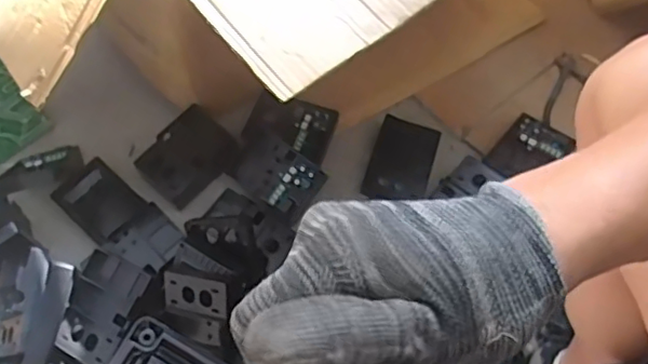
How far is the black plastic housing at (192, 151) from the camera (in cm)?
89.2
